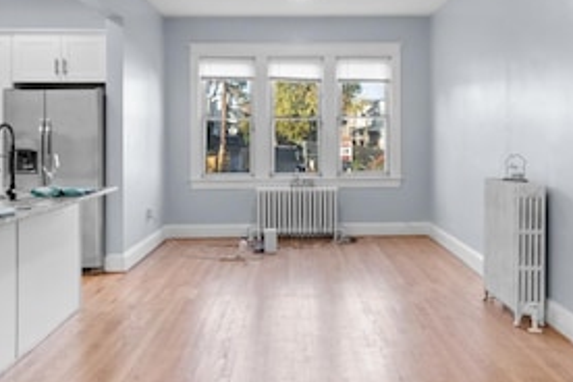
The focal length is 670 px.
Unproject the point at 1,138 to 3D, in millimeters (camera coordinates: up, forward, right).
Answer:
(536, 6597, -2735)

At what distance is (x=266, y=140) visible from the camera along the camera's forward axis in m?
8.19

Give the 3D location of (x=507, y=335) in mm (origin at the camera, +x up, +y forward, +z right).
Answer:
(-895, 4248, 1398)

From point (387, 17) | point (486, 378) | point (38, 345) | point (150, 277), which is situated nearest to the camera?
point (486, 378)

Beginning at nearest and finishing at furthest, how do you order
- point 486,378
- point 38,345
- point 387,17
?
1. point 486,378
2. point 38,345
3. point 387,17

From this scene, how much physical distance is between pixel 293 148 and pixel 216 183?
1027 mm

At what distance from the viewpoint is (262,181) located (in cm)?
821

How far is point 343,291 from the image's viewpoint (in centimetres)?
546

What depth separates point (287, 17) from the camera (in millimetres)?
7961

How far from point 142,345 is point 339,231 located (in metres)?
4.08

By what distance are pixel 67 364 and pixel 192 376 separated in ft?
2.55

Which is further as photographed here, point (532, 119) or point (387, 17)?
point (387, 17)

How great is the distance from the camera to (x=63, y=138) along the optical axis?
6250 mm

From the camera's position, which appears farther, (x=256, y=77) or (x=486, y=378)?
(x=256, y=77)

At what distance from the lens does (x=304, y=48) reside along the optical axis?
802cm

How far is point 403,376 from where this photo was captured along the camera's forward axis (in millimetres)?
3582

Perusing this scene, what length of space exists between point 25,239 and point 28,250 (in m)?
0.07

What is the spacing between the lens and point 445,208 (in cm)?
741

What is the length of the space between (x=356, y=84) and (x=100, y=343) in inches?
192

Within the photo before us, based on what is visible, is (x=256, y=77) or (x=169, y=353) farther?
(x=256, y=77)

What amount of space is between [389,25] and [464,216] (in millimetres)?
2742

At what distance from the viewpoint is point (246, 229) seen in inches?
323

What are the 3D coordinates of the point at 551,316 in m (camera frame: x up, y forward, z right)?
(-0.81, 4.38, 1.74)
